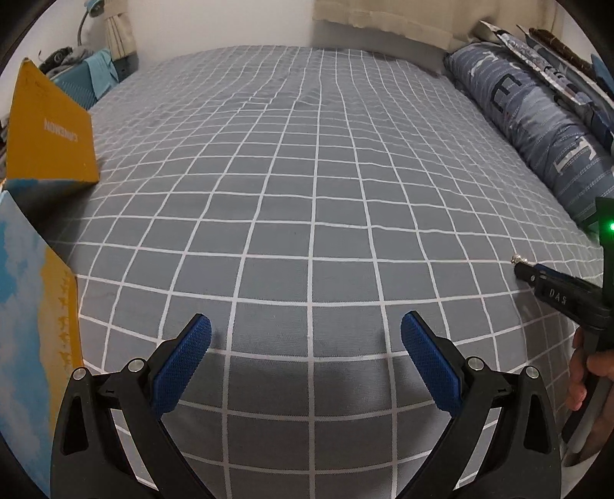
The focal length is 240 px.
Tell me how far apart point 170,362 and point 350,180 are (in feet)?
0.77

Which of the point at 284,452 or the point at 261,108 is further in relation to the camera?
the point at 261,108

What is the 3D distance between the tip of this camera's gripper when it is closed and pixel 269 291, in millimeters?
37

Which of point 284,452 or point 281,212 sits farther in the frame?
point 281,212

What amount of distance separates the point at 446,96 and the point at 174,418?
963mm

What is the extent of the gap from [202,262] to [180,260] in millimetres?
19

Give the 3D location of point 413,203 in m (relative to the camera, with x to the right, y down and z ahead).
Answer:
(0.115, -0.051, 0.228)

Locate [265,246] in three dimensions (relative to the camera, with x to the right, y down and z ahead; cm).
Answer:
(-3.1, -0.5, 18.1)

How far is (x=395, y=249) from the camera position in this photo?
0.19 m

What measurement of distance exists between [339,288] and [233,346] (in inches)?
3.16

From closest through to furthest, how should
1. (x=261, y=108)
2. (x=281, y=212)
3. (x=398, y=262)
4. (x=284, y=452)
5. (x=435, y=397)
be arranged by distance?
(x=435, y=397) < (x=284, y=452) < (x=398, y=262) < (x=281, y=212) < (x=261, y=108)

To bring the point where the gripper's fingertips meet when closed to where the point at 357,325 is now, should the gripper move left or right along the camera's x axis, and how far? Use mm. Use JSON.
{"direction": "right", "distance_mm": 34}

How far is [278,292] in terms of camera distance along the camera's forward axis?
0.16 metres

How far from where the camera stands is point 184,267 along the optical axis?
163 millimetres

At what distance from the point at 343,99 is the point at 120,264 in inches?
19.87

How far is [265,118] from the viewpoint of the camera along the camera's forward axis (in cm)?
34.5

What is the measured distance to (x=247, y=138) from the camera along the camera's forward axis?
0.967 feet

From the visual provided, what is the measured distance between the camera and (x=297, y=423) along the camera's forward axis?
108mm

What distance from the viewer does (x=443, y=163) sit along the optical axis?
0.31m

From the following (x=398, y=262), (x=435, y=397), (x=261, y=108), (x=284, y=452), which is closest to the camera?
(x=435, y=397)

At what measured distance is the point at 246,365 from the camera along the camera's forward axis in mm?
126

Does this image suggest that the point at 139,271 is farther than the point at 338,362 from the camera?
Yes

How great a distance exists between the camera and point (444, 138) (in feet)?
1.23

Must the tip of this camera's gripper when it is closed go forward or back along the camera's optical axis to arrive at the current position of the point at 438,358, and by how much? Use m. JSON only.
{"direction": "back", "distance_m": 0.059}

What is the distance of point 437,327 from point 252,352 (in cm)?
12.9

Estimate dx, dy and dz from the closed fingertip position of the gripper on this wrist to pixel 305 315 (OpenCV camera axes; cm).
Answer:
(0.0, 0.6, 1.8)

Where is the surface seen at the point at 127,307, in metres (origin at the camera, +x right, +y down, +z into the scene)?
(-0.134, 0.042, 0.137)
